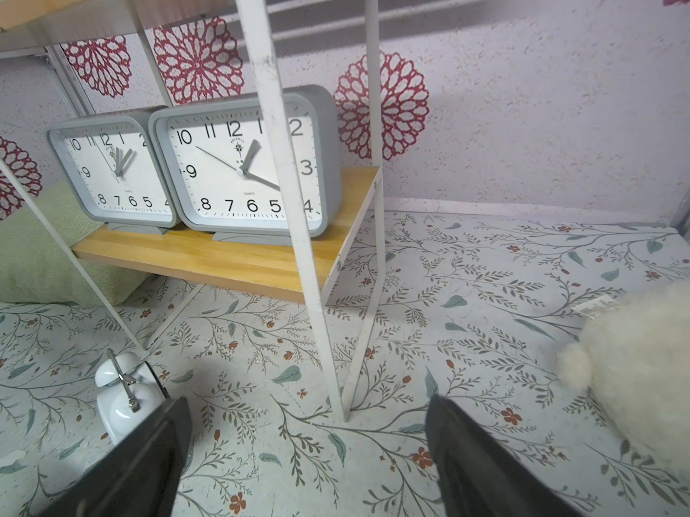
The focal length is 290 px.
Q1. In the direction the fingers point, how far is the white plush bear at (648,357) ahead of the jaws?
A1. 0.096 m.

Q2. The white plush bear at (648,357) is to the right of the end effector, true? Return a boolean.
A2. True

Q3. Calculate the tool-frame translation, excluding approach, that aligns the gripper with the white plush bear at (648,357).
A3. 0.245 m to the right and 0.070 m down.

